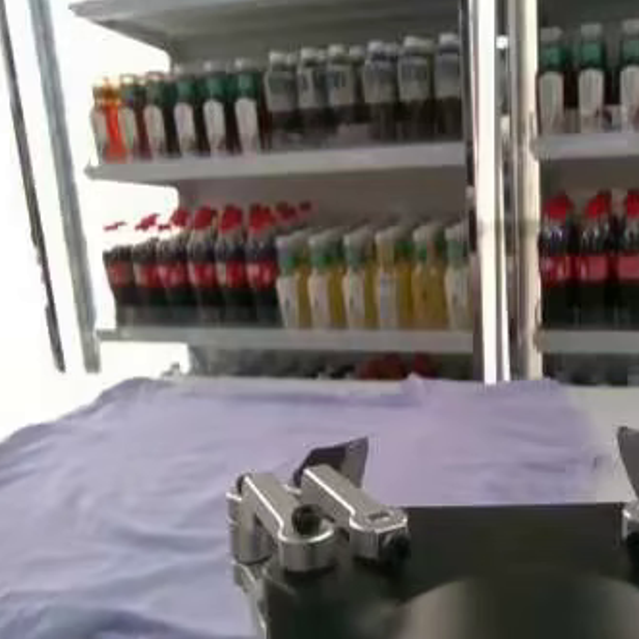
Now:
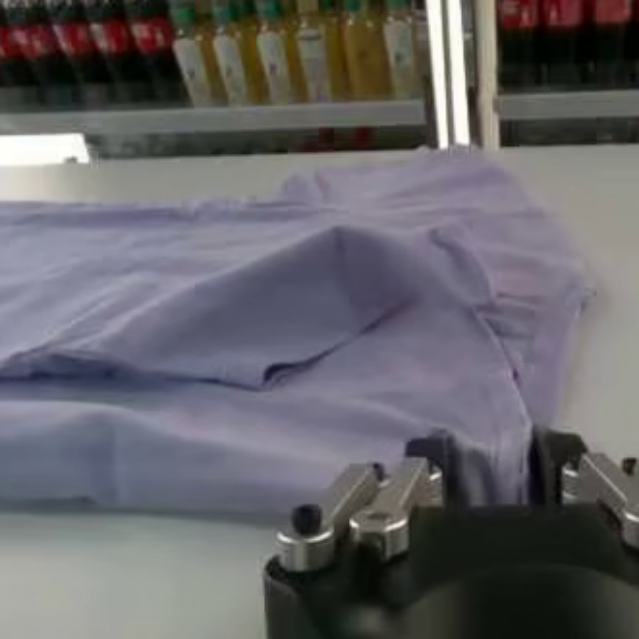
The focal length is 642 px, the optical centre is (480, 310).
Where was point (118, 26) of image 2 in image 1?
[237, 265]
